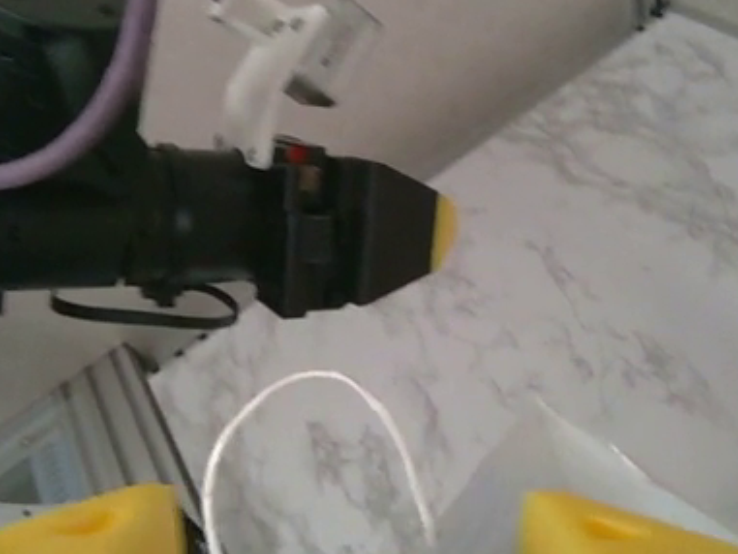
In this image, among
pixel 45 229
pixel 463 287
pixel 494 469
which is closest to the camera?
pixel 45 229

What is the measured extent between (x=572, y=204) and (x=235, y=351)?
35.6cm

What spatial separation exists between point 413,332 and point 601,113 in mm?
314

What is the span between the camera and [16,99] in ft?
0.758

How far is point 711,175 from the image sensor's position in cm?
69.9

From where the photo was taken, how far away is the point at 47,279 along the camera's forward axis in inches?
10.90

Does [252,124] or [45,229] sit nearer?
[45,229]

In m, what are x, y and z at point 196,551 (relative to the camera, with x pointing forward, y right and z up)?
(0.598, -0.133, -0.211)

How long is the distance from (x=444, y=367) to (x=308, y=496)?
6.16 inches

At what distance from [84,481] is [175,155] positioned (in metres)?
0.529

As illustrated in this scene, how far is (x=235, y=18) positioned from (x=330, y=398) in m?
0.438

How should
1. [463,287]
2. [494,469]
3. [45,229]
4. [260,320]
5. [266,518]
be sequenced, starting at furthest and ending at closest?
[260,320] → [463,287] → [266,518] → [494,469] → [45,229]

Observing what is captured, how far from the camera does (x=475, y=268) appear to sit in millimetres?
723

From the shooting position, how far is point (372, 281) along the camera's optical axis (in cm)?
31.2

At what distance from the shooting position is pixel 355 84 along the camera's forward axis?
774 millimetres

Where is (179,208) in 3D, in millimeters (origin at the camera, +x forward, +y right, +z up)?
(283, -71, 26)

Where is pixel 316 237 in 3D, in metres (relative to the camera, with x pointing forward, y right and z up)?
(0.292, -0.020, 0.015)

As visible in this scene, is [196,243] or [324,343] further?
[324,343]

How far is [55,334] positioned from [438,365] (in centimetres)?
38.8

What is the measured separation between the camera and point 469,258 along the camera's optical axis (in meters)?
0.733

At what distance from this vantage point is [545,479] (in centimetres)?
34.5

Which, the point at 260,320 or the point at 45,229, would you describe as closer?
the point at 45,229

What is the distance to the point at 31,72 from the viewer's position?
225 millimetres
